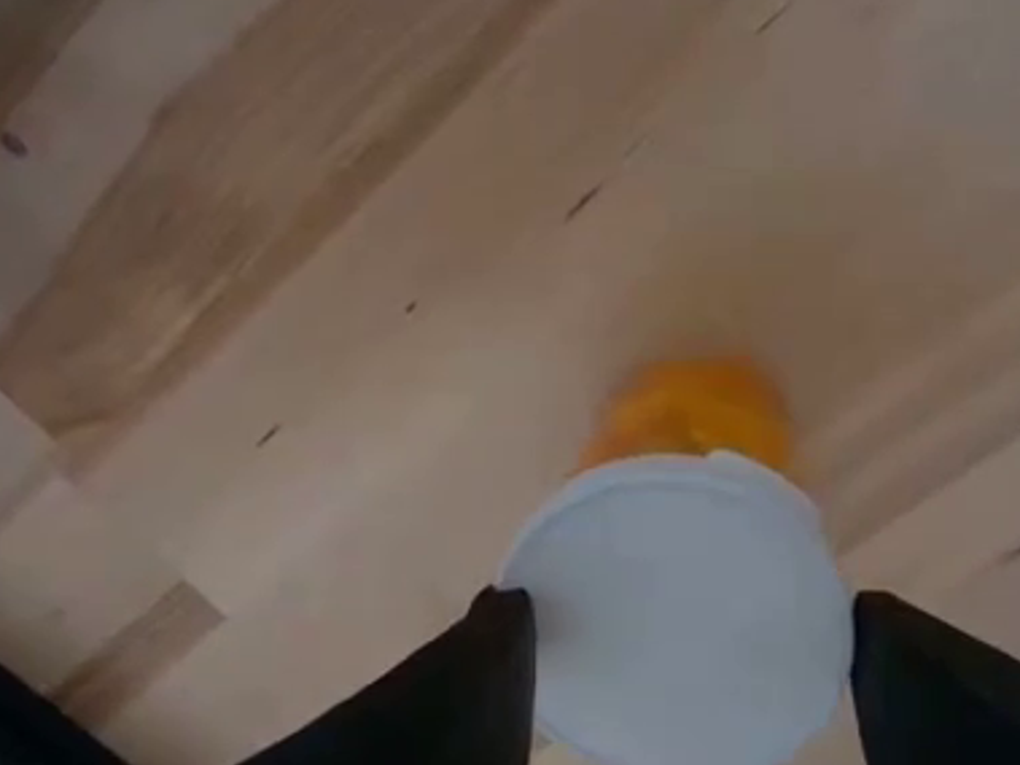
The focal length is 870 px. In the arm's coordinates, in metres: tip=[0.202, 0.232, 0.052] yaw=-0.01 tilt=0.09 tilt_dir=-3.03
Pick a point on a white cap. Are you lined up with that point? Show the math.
White cap: pixel (679, 650)
Going straight down, the gripper lands at: (708, 639)
Offset right in the picture ≈ -0.004 m
Offset up in the picture ≈ 0.002 m
Picture right, in the arm's axes = (cos(yaw), sin(yaw)) = (cos(-0.01), sin(-0.01)) = (1.000, -0.010)
Picture up, in the arm's axes = (-sin(yaw), cos(yaw)) = (0.010, 1.000)
Move = offset right × picture right + offset up × picture up = -0.004 × (1.000, -0.010) + 0.002 × (0.010, 1.000) = (-0.004, 0.002) m
New position = tip + move = (0.202, 0.232) + (-0.004, 0.002) = (0.198, 0.234) m
Distance to move = √((-0.004)² + 0.002²) = 0.004 m
Lined up (within 0.02 m)? 0.004 < 0.02, so yes
